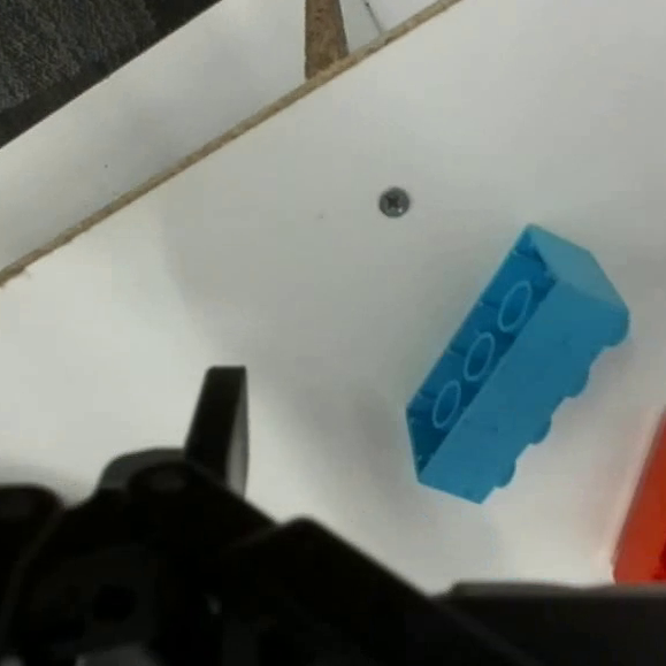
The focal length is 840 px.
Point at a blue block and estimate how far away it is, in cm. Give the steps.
Position in the image: (527, 382)
Edges: (438, 491), (592, 255)
Apparent span = √((592 - 438)² + (491 - 255)²) = 282 px
True span ≈ 7.0 cm
Depth = focal length × true span / apparent span = 840 × 7.0 / 282 = 20.9 cm
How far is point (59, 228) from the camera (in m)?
0.55
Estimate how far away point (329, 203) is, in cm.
20.6
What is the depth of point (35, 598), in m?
0.09
